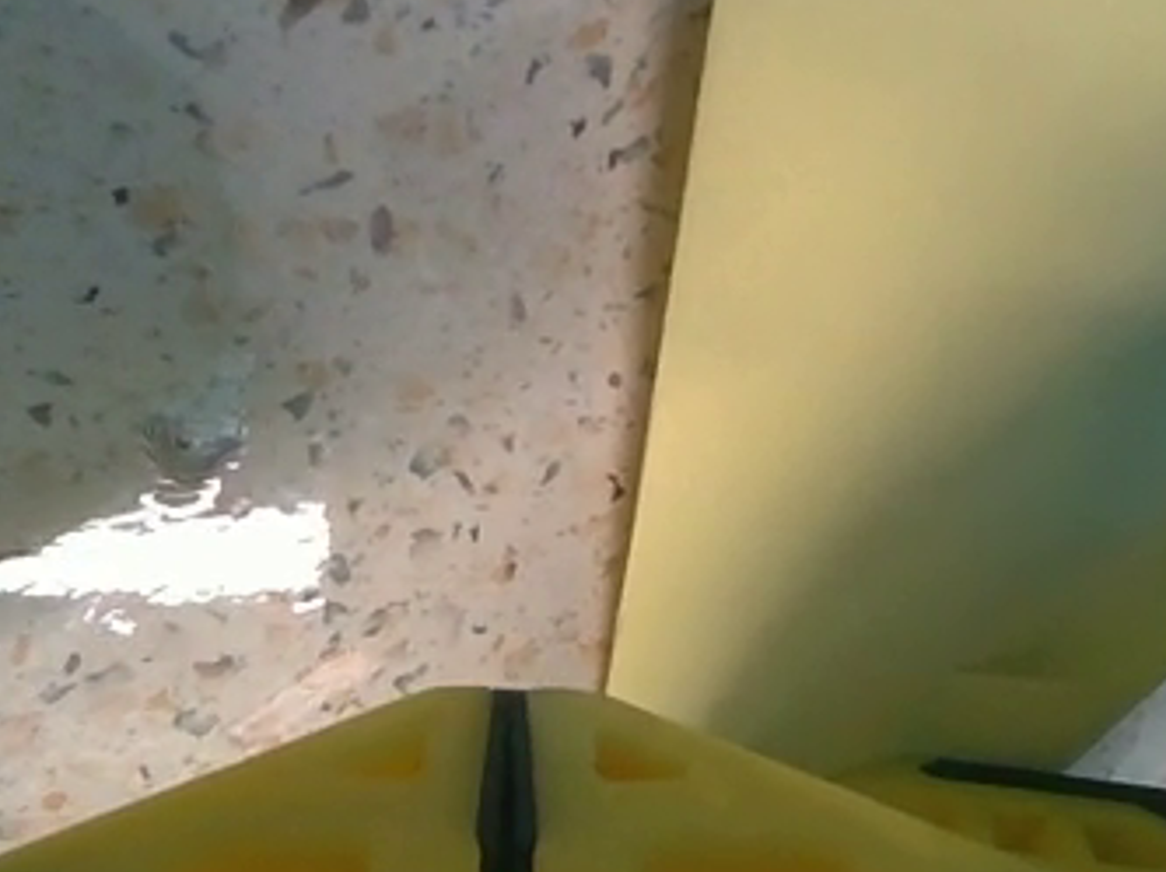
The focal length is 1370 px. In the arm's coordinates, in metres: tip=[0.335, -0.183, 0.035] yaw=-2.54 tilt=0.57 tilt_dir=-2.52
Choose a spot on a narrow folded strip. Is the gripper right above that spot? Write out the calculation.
Narrow folded strip: at (947, 323)
Spot straight below the gripper: (345, 550)
Gap right in the image ≈ 0.068 m
Gap up in the image ≈ 0.002 m
Image right, in the arm's axes = (cos(yaw), sin(yaw)) = (cos(-2.54), sin(-2.54)) = (-0.824, -0.566)
Image up, in the arm's axes = (-sin(yaw), cos(yaw)) = (0.566, -0.824)
Move = gap right × image right + gap up × image up = 0.068 × (-0.824, -0.566) + 0.002 × (0.566, -0.824) = (-0.055, -0.040) m
Goal = tip + move = (0.335, -0.183) + (-0.055, -0.040) = (0.280, -0.223) m
Length of the move = √((-0.055)² + (-0.040)²) = 0.068 m
Lined up (within 0.02 m)? 0.068 ≥ 0.02, so no
